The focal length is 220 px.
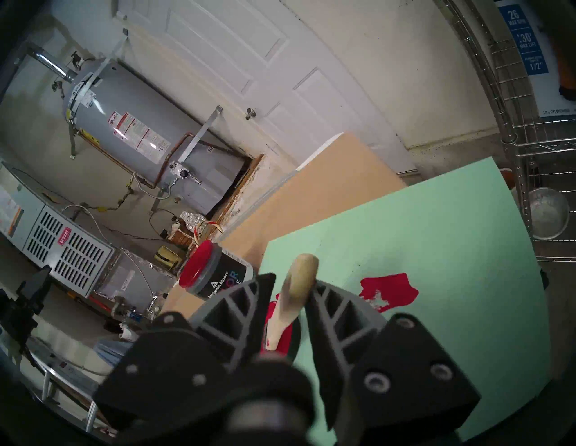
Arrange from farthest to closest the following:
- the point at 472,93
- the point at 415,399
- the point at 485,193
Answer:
the point at 472,93, the point at 485,193, the point at 415,399

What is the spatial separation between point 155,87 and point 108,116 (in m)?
0.48

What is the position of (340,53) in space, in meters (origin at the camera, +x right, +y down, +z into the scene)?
(0.222, -0.659, 0.797)

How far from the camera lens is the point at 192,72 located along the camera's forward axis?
1.33m

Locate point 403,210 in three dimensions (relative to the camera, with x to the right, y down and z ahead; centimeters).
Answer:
(10.0, -0.6, 17.9)

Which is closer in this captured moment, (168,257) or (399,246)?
(399,246)

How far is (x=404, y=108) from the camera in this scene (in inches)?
34.41

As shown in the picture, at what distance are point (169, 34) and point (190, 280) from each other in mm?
1559

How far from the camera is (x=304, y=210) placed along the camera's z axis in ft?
1.01

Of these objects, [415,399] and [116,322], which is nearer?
[415,399]

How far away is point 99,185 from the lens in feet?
5.64

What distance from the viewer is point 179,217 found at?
1.86m

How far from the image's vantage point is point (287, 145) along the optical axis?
1582mm

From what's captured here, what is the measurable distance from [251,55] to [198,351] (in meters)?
1.32

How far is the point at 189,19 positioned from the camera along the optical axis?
956mm

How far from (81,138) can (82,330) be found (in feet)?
5.24

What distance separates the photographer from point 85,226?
1186mm

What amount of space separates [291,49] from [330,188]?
95.4cm

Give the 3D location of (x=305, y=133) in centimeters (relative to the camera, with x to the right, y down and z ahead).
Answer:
(13.3, -54.4, 137.9)

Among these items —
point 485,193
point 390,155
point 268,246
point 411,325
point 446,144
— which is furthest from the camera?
point 390,155

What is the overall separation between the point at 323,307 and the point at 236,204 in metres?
1.59

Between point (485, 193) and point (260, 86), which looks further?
point (260, 86)

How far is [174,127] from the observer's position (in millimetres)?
1527
